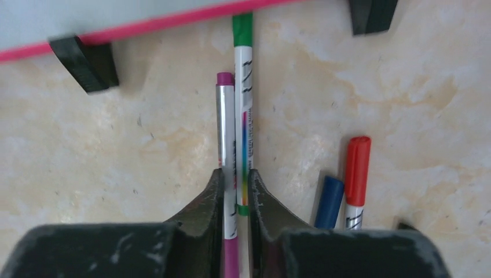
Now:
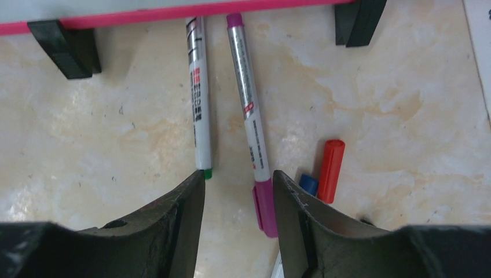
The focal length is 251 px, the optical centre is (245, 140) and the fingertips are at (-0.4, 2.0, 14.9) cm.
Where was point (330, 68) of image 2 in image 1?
[349, 60]
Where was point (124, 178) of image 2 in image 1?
[145, 190]
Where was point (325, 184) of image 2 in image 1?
[351, 185]
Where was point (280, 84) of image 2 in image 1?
[297, 82]
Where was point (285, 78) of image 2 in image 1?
[302, 76]
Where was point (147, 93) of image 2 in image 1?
[164, 103]
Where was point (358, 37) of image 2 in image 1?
[376, 21]
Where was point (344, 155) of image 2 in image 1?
[371, 152]
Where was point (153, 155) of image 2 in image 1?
[172, 165]
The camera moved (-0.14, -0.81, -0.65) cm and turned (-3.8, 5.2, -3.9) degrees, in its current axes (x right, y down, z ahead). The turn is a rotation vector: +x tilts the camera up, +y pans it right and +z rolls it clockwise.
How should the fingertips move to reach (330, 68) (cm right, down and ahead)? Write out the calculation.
Same point in image 1: (349, 60)
Lens distortion: small
Corrected for the turn = (349, 60) rotated by (3.8, -5.2, 3.9) degrees = (331, 51)
Disparity in y = 51 - 68 = -17 px
Pixels from centre = 51 - 140 = -89 px
Depth = (focal length * move down - pixels from centre * move ahead) / disparity = (251 * (-0.81) - (-89) * (-0.65)) / (-17) = (-203.31 - 57.85) / (-17) = -261.16 / (-17) = 15.4 cm
Right of the camera = (x - centre x) * depth / focal length = (330 - 245) * 15.4 / 251 = 5.2 cm
Down from the camera = (y - centre y) * depth / focal length = (68 - 140) * 15.4 / 251 = -4.4 cm
Offset = (right, down, depth) - fingertips = (5.2, -4.4, 15.4) - (-0.4, 2.0, 14.9) = (5.6, -6.4, 0.5) cm
Would closing now pinch that exact spot? no
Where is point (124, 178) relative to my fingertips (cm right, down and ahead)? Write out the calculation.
Same point in image 1: (145, 190)
Lens distortion: small
Corrected for the turn = (145, 190) rotated by (3.8, -5.2, 3.9) degrees = (116, 167)
Disparity in y = 167 - 178 = -11 px
Pixels from centre = 167 - 140 = 27 px
Depth = (focal length * move down - pixels from centre * move ahead) / disparity = (251 * (-0.81) - 27 * (-0.65)) / (-11) = (-203.31 - (-17.55)) / (-11) = -185.76 / (-11) = 16.9 cm
Right of the camera = (x - centre x) * depth / focal length = (124 - 245) * 16.9 / 251 = -8.1 cm
Down from the camera = (y - centre y) * depth / focal length = (178 - 140) * 16.9 / 251 = 2.6 cm
Offset = (right, down, depth) - fingertips = (-8.1, 2.6, 16.9) - (-0.4, 2.0, 14.9) = (-7.7, 0.6, 2.0) cm
Would closing now pinch that exact spot? no
